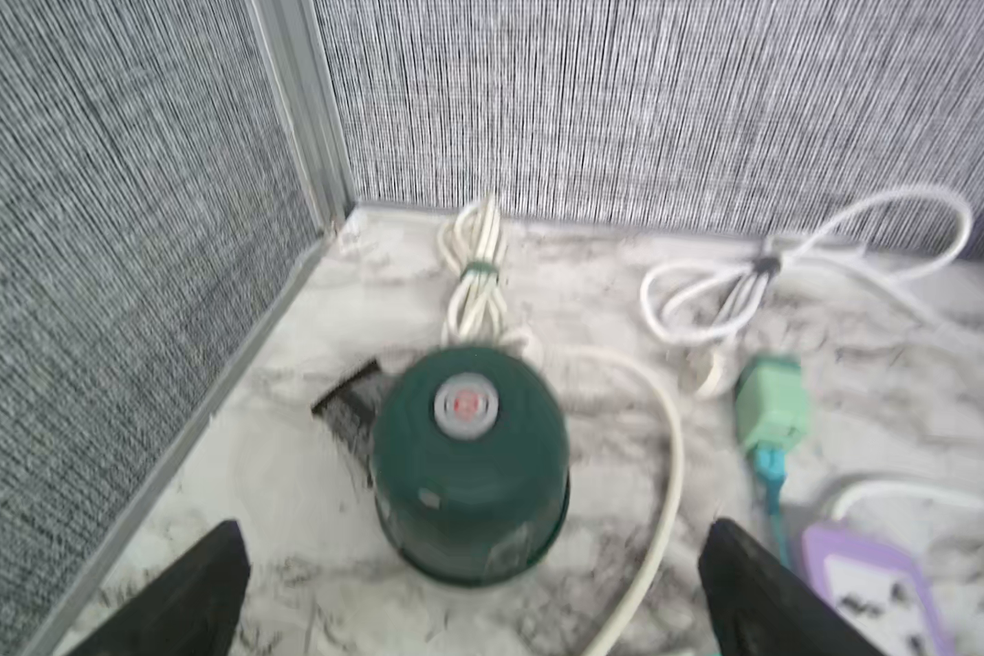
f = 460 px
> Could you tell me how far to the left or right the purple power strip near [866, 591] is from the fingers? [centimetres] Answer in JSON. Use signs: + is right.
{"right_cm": 16.9}
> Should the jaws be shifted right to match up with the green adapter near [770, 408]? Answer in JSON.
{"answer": true}
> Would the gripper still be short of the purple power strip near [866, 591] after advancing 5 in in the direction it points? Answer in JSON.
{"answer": false}
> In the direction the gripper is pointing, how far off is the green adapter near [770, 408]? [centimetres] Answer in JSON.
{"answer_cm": 13.1}
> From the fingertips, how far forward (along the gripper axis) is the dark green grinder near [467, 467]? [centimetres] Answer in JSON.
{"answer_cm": 5.4}
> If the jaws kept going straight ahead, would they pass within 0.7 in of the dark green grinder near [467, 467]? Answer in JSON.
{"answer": false}
